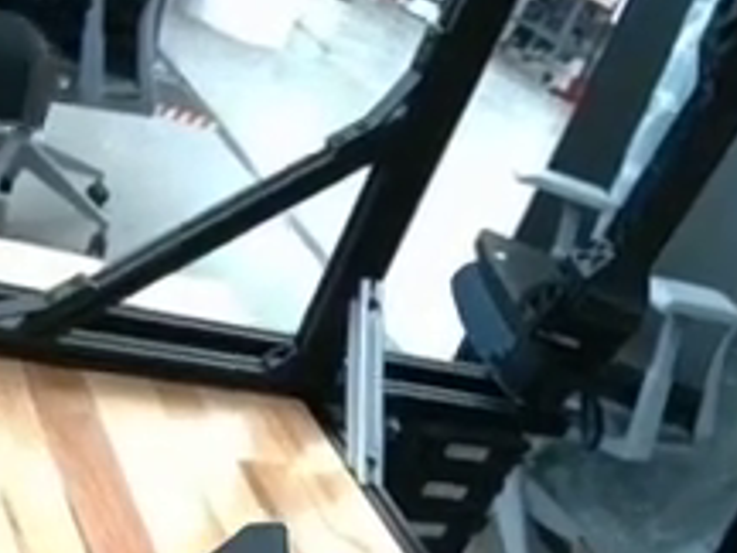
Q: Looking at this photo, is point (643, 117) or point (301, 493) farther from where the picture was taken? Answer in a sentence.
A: Between point (643, 117) and point (301, 493), the one lying at greater depth is point (643, 117).
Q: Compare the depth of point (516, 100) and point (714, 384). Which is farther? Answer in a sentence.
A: Of point (516, 100) and point (714, 384), the one farther from the camera is point (516, 100).
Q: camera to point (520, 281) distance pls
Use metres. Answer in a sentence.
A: The range from the camera to point (520, 281) is 2.37 m.
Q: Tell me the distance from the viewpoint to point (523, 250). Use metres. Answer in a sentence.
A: In this image, the depth of point (523, 250) is roughly 2.57 m.
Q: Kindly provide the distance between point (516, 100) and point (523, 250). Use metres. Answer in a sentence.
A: From point (516, 100) to point (523, 250) it is 1.50 m.
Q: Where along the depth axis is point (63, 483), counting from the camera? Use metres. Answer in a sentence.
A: Point (63, 483) lies at roughly 0.64 m from the camera.
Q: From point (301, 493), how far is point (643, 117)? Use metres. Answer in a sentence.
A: The 3D distance between point (301, 493) and point (643, 117) comes to 2.21 m.
